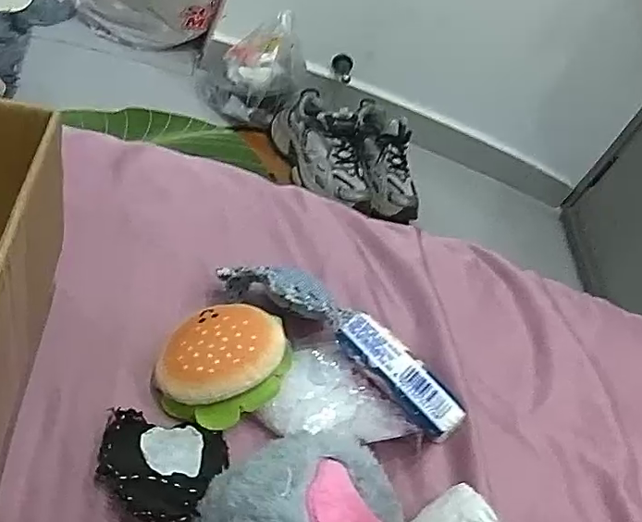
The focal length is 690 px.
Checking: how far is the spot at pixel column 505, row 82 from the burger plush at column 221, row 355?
127.8 cm

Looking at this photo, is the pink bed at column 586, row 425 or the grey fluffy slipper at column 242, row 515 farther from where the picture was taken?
the pink bed

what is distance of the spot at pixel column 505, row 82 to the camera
140.7 cm

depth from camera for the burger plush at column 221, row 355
28.6 cm

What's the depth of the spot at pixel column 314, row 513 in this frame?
21.4 cm

